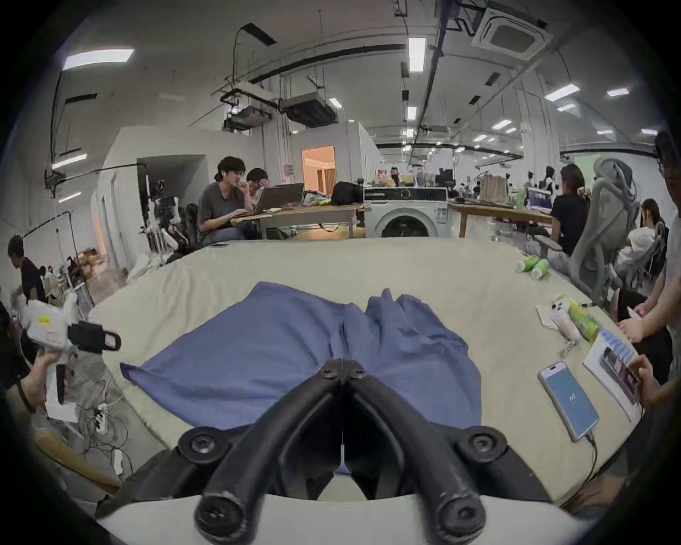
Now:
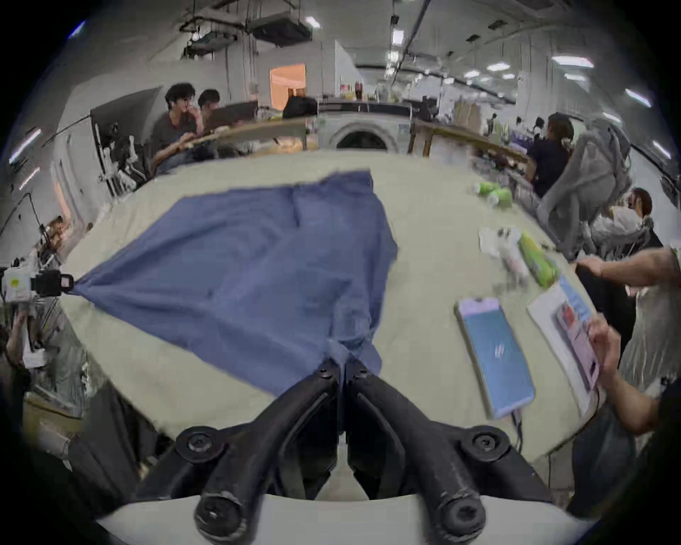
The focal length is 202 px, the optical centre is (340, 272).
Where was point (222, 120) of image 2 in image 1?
[274, 201]
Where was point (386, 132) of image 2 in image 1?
[426, 216]
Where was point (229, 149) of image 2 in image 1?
[275, 229]
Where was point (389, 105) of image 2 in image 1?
[426, 189]
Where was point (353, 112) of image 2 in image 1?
[396, 199]
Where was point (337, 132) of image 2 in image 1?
[381, 218]
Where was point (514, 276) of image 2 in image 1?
[570, 340]
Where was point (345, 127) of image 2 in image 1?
[389, 213]
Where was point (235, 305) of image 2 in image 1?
hidden
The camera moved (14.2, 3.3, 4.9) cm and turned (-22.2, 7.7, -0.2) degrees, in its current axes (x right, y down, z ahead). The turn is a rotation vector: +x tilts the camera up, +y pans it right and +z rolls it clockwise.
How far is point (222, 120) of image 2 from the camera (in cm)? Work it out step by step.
In image 1: (274, 201)
Lens distortion: too large to triangulate
Depth ≈ 98.7 cm
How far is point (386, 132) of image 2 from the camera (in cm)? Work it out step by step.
In image 1: (426, 216)
Lens distortion: too large to triangulate
Depth ≈ 104.1 cm
